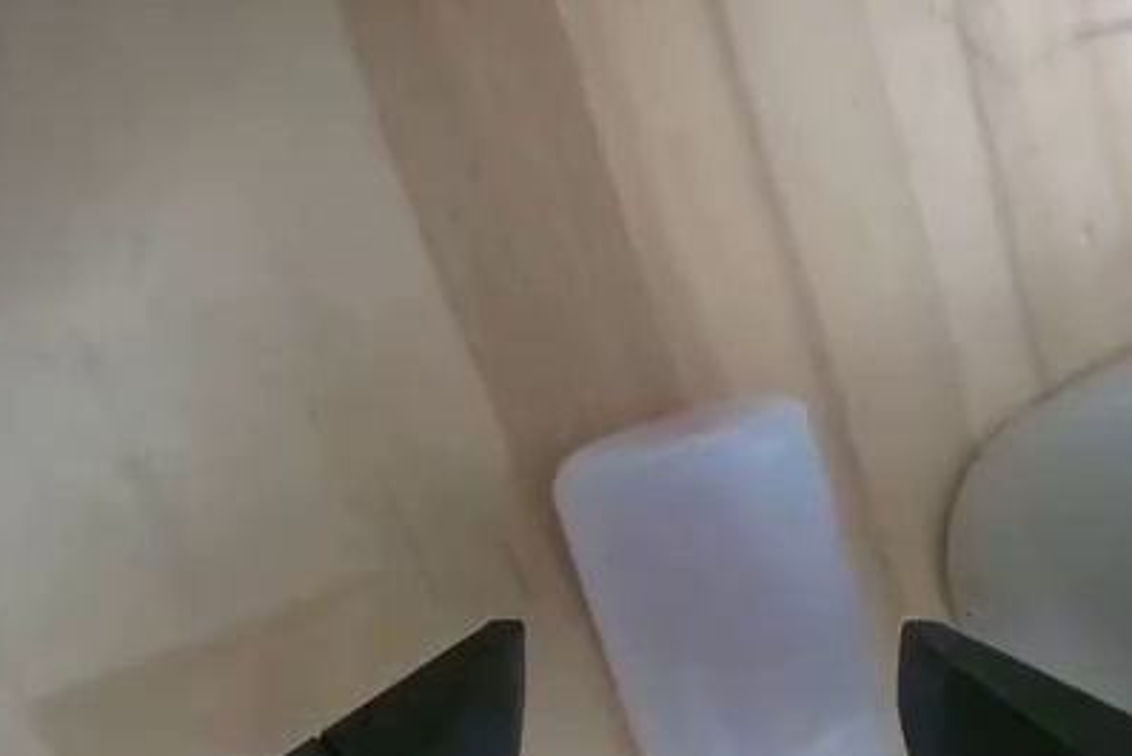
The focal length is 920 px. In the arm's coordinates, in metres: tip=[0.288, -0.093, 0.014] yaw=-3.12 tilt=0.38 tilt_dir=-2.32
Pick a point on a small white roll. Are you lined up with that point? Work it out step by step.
Small white roll: at (717, 594)
Going straight down, the gripper lands at: (704, 634)
Offset right in the image ≈ 0.001 m
Offset up in the image ≈ 0.005 m
Image right, in the arm's axes = (cos(yaw), sin(yaw)) = (cos(-3.12), sin(-3.12)) = (-1.000, -0.022)
Image up, in the arm's axes = (-sin(yaw), cos(yaw)) = (0.022, -1.000)
Move = offset right * image right + offset up * image up = 0.001 * (-1.000, -0.022) + 0.005 * (0.022, -1.000) = (-0.001, -0.005) m
New position = tip + move = (0.288, -0.093) + (-0.001, -0.005) = (0.287, -0.098) m
Length of the move = sqrt((-0.001)^2 + (-0.005)^2) = 0.005 m
Lined up (within 0.02 m)? 0.005 < 0.02, so yes
